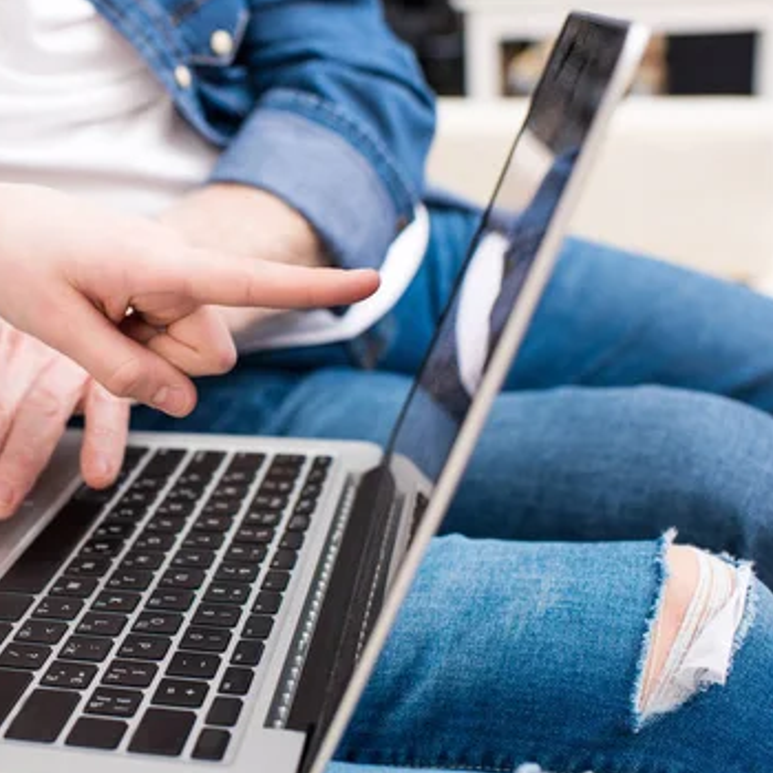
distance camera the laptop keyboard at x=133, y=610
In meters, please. Around 0.667 meters
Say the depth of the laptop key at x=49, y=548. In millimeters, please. Around 725 millimeters
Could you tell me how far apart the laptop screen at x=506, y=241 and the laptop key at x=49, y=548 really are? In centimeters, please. Around 20.5 centimeters
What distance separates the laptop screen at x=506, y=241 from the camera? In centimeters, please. Around 67.5 centimeters
